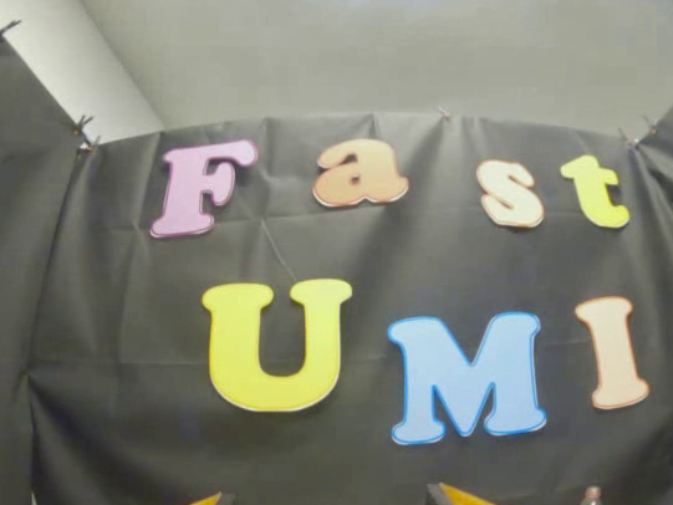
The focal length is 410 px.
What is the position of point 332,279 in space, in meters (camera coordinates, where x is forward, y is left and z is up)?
(0.959, 0.009, -0.073)

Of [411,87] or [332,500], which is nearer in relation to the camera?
[332,500]

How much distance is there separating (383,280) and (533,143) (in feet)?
2.704

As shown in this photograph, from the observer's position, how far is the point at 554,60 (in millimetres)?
2130

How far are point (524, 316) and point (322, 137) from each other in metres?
0.851

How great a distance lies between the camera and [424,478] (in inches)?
28.62

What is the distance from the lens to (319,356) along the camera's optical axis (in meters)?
0.855

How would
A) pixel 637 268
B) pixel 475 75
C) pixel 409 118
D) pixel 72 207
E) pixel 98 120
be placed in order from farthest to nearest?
pixel 475 75
pixel 98 120
pixel 409 118
pixel 72 207
pixel 637 268

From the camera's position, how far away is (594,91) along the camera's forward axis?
7.341 ft

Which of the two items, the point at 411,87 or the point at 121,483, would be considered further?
the point at 411,87

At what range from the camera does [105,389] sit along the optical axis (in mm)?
798

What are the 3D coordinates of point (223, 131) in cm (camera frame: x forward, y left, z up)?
(128.5, 38.0, 49.1)

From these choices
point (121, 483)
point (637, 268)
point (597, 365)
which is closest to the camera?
point (121, 483)

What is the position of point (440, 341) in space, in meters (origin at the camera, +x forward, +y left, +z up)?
(0.872, -0.244, -0.226)

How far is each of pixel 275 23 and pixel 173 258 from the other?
6.829 feet

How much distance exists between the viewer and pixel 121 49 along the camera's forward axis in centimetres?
215.4

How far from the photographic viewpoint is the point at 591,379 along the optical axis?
0.803 m

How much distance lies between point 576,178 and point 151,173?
1388mm

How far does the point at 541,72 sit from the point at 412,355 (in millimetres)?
2570

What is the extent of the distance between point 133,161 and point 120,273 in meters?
0.502

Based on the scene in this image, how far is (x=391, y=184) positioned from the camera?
3.642ft

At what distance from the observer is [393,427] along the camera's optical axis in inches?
30.74

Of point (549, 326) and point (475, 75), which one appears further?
point (475, 75)
